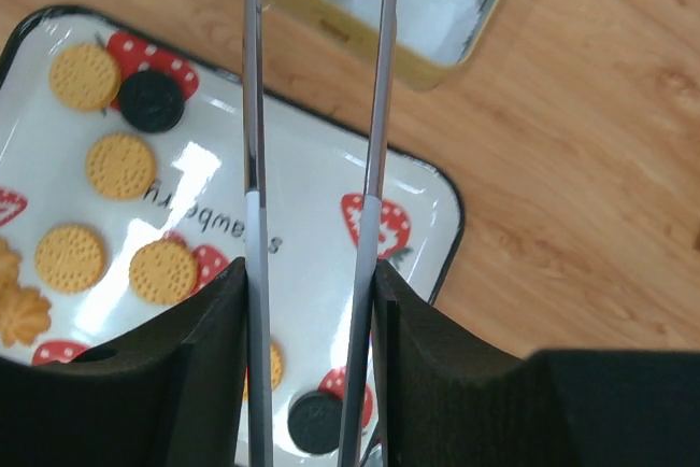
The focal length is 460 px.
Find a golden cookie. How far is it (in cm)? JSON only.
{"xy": [83, 68], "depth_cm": 32.7}
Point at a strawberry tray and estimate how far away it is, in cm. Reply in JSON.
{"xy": [20, 189], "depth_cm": 33.3}
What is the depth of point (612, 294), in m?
0.379
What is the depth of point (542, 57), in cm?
37.4
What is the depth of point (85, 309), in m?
0.337
